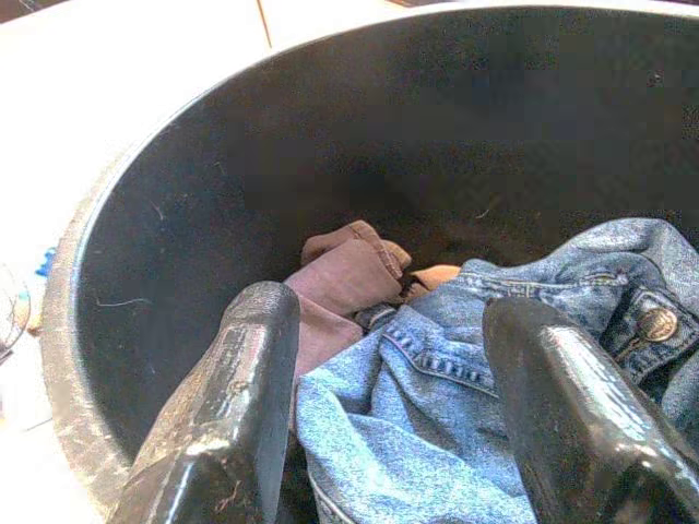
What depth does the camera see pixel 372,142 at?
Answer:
The distance from the camera to pixel 372,142 is 0.276 m.
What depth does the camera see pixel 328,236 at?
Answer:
The distance from the camera to pixel 328,236 is 0.314 m.
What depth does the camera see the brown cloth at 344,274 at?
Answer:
The distance from the camera to the brown cloth at 344,274 is 0.284 m.
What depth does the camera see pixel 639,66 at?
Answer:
The distance from the camera to pixel 639,66 is 0.211 m.
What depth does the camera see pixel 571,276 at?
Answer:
The distance from the camera to pixel 571,276 is 0.250 m.
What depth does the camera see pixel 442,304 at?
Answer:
The distance from the camera to pixel 442,304 is 0.269 m.
